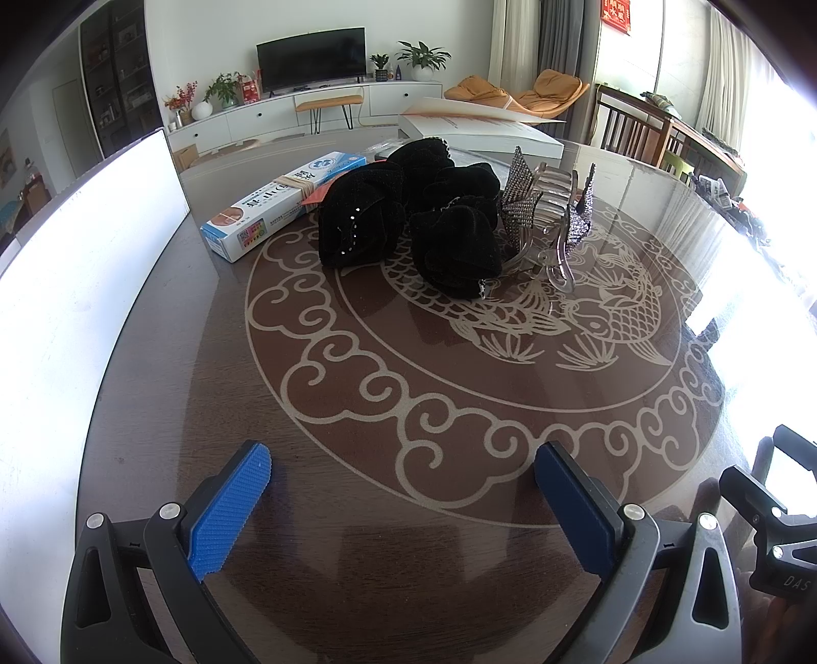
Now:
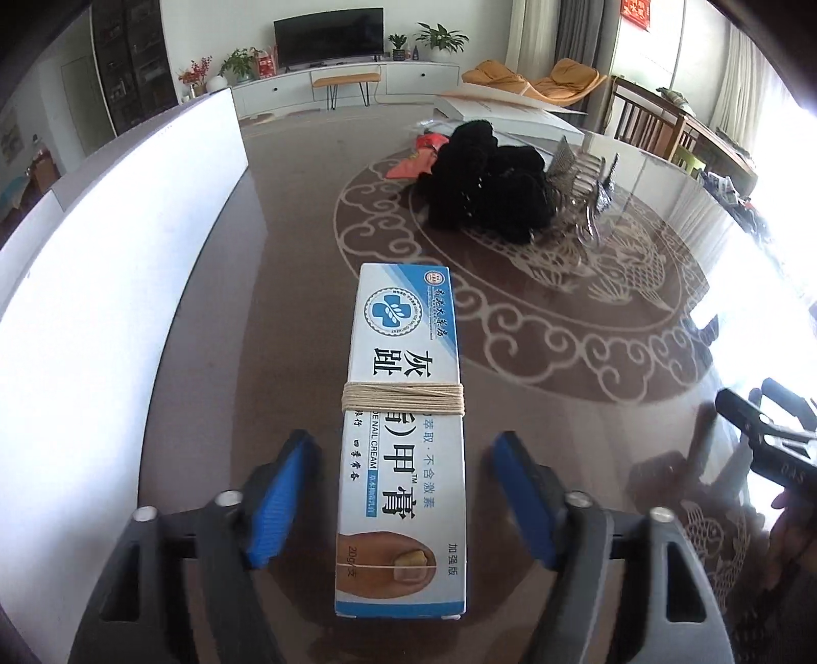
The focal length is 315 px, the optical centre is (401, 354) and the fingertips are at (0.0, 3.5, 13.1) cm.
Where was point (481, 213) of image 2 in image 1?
[415, 263]
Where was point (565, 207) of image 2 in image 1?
[529, 244]
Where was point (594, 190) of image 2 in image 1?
[566, 215]
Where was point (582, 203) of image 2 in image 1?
[554, 232]
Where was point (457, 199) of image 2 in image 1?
[382, 249]
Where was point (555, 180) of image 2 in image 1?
[511, 207]
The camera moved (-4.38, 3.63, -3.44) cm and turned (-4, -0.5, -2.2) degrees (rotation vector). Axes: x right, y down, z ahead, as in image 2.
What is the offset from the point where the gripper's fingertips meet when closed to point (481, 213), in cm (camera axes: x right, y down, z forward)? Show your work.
Match in image 1: (415, 263)
Lens distortion: too large to triangulate
Estimated depth ≈ 19.9 cm
Right of the camera ≈ 5.6 cm
Down from the camera ≈ -9.8 cm
Offset = (right, down, depth) - fingertips = (5.6, -9.8, 19.9) - (0.0, 3.5, 13.1) = (5.6, -13.3, 6.8) cm
Would closing now pinch that exact spot? no
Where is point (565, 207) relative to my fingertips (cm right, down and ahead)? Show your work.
Match in image 1: (529, 244)
Lens distortion: too large to triangulate
Estimated depth ≈ 18.9 cm
Right of the camera ≈ 12.0 cm
Down from the camera ≈ -10.7 cm
Offset = (right, down, depth) - fingertips = (12.0, -10.7, 18.9) - (0.0, 3.5, 13.1) = (12.0, -14.2, 5.8) cm
Would closing now pinch that exact spot? no
